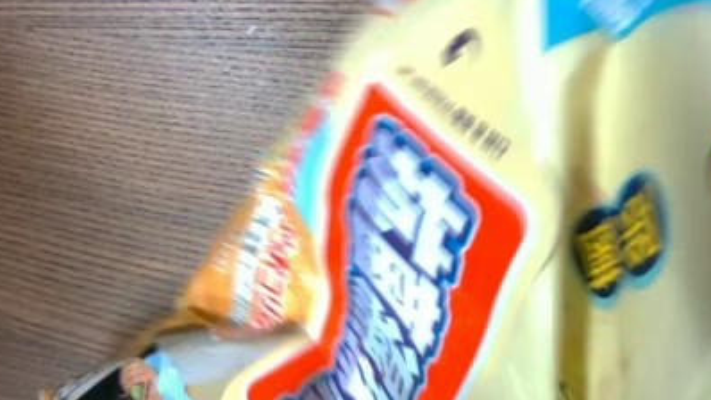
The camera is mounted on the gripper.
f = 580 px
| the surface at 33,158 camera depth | 18.3 cm |
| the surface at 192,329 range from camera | 17.4 cm |
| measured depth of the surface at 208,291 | 17.1 cm |
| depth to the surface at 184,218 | 17.2 cm |
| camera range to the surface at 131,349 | 18.5 cm |
